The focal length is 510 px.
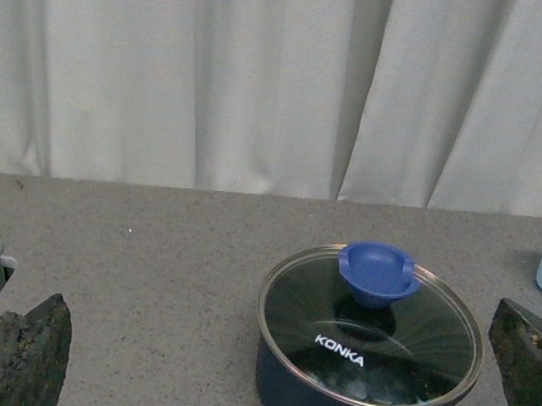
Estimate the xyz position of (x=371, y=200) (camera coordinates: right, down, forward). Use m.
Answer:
(0.139, -0.003, 0.721)

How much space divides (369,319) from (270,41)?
1.191ft

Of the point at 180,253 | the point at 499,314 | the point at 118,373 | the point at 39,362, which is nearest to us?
the point at 39,362

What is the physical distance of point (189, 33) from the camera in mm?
589

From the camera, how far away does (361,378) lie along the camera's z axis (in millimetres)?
336

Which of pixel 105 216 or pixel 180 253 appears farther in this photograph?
pixel 105 216

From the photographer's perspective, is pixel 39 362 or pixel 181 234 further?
pixel 181 234

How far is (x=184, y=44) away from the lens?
595mm

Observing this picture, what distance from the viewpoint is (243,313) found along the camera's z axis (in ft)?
1.66

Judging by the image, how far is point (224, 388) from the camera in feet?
1.38

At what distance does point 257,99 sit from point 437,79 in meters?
0.22

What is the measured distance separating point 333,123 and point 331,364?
37.4 centimetres

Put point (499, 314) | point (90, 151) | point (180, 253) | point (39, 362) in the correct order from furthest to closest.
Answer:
point (90, 151) → point (180, 253) → point (499, 314) → point (39, 362)

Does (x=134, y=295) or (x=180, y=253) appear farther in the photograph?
(x=180, y=253)

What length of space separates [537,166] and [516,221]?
7.9 centimetres

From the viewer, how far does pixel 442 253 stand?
64.0 centimetres

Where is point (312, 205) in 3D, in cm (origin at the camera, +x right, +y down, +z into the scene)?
(5.5, 0.4, 70.1)

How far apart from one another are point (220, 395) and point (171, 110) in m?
0.37

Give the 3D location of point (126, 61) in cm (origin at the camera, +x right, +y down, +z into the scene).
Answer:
(-17.5, -17.1, 60.4)

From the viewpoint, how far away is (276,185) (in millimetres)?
703

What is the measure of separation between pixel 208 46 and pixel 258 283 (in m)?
0.29

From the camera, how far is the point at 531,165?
27.61 inches

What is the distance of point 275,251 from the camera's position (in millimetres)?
603
